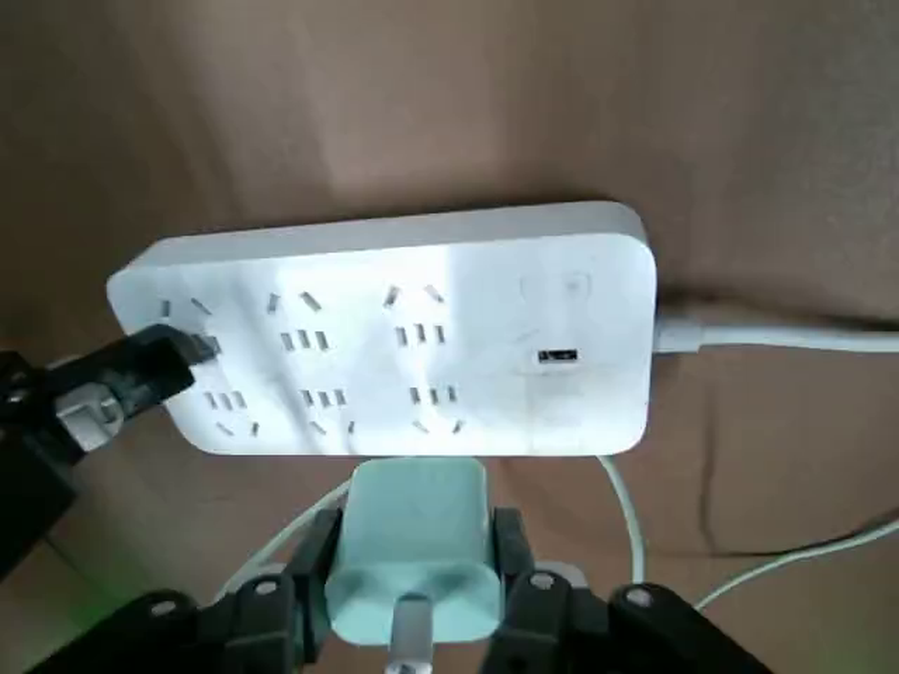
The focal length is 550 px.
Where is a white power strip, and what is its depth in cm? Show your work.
Location: (482, 333)
Edges: (197, 338), (651, 326)
Span in pixels = √((651 - 197)² + (338 - 326)²) = 454 px
True span ≈ 15.3 cm
Distance = focal length · true span / span in pixels = 550 · 15.3 / 454 = 18.5 cm
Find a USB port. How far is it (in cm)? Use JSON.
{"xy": [559, 354], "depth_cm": 17.5}
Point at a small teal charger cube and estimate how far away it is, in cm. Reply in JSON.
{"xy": [416, 516], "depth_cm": 13.9}
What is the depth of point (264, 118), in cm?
17.3
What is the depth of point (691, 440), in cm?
22.7
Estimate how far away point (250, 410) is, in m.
0.208
